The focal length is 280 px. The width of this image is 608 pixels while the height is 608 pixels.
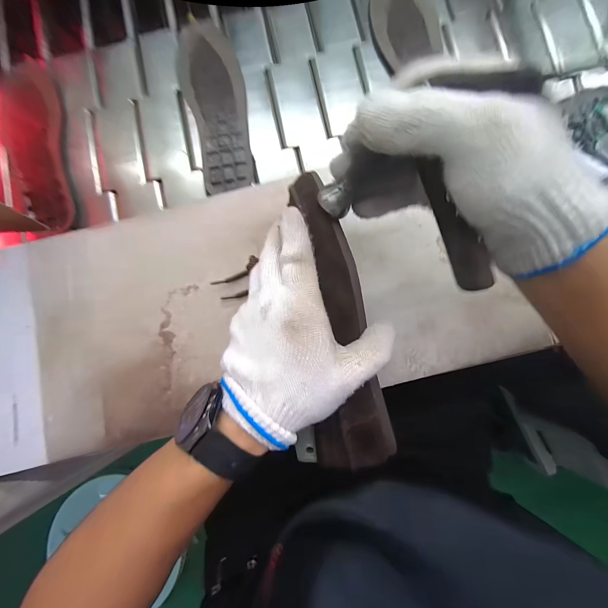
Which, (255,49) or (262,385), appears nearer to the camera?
(262,385)

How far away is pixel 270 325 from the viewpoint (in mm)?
193

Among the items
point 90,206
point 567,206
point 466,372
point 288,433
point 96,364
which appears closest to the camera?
point 567,206

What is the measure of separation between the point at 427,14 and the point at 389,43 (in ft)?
0.212

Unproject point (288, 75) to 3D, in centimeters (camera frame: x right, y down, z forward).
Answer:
(-2.2, -32.1, 39.2)

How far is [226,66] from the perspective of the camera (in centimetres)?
38.6

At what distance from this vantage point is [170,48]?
0.401m

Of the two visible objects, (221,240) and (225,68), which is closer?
(221,240)

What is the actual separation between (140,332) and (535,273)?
35.0cm

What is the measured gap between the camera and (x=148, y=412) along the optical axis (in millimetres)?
295

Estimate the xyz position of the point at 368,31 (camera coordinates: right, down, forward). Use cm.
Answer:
(9.1, -38.2, 39.3)

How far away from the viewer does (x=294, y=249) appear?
0.203 meters

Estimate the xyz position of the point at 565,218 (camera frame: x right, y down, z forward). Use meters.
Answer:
(0.138, -0.045, 0.147)

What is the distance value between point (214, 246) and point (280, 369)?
7.33 inches

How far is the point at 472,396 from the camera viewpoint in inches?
16.75

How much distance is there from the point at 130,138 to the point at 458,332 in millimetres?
488

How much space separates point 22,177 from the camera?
382 mm

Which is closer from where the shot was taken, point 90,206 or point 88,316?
point 88,316

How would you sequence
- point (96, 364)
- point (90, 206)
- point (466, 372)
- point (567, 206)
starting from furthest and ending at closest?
point (466, 372) > point (90, 206) > point (96, 364) > point (567, 206)

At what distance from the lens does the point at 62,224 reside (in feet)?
1.204

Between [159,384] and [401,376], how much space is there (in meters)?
0.255

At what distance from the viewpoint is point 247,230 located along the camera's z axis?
0.311 meters

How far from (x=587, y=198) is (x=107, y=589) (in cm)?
36.9
